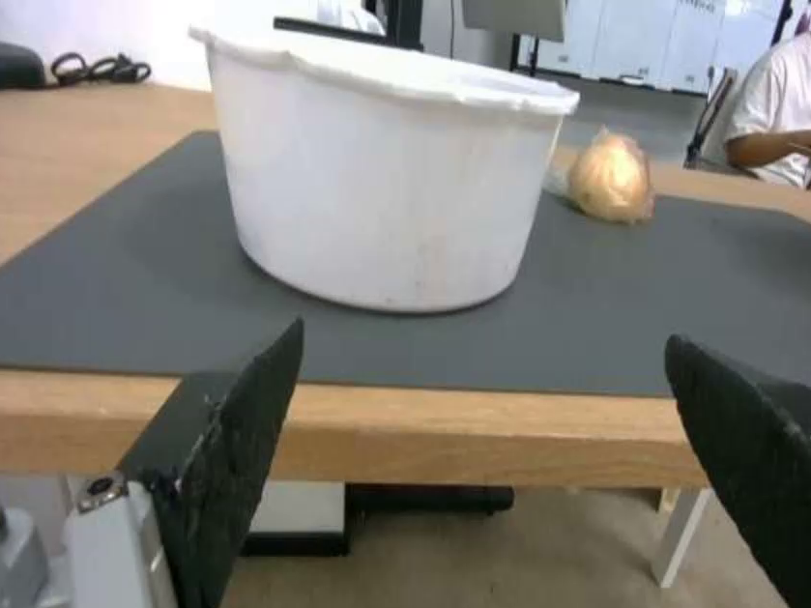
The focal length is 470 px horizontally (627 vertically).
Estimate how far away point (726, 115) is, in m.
2.003
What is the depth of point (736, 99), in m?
1.993
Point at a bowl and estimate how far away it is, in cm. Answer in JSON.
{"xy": [379, 184], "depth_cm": 23.5}
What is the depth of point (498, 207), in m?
0.263
